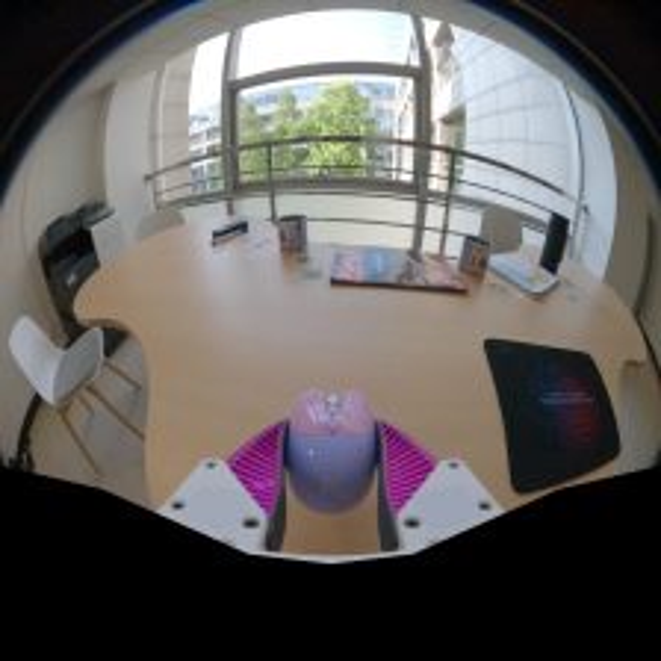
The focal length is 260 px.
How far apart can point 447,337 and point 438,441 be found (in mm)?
177

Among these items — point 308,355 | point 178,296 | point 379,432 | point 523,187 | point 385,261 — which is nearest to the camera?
point 379,432

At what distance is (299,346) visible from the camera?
348mm

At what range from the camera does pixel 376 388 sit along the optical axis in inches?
11.48

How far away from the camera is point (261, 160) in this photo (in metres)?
1.651

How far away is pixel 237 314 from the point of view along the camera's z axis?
1.345 feet

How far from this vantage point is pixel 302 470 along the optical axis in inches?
4.39

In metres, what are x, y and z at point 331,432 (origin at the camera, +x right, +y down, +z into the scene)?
(0.000, 0.049, 0.116)

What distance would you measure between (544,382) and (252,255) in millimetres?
671

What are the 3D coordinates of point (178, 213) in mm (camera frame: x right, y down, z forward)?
(-948, -720, 1279)

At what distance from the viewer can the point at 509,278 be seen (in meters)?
0.521

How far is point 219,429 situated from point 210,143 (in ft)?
7.745

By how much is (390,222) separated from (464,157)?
30.72 inches

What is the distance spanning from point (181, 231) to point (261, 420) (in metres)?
1.011

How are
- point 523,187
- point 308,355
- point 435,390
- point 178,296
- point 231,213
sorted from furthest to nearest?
1. point 231,213
2. point 523,187
3. point 178,296
4. point 308,355
5. point 435,390

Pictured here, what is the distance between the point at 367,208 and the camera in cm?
175.5

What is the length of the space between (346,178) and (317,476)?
1946 millimetres

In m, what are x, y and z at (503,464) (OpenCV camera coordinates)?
(0.182, 0.143, 0.196)

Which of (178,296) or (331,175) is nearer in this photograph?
(178,296)

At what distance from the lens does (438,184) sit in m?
1.522

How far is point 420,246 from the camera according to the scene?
5.979ft

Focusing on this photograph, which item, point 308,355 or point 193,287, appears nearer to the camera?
point 308,355

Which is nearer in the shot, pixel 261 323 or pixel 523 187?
pixel 261 323
